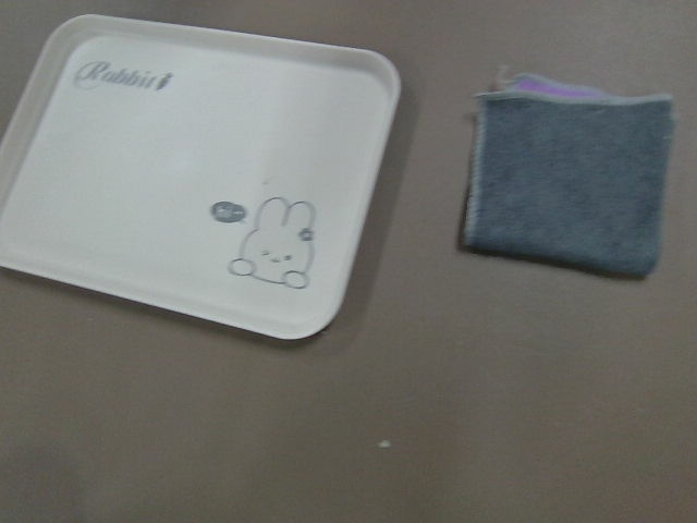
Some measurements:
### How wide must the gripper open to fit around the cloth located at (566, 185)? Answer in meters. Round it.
about 0.12 m

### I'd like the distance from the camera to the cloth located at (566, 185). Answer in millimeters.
about 336 mm

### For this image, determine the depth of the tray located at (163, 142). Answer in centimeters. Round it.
about 40 cm

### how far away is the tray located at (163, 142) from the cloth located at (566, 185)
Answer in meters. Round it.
about 0.30 m

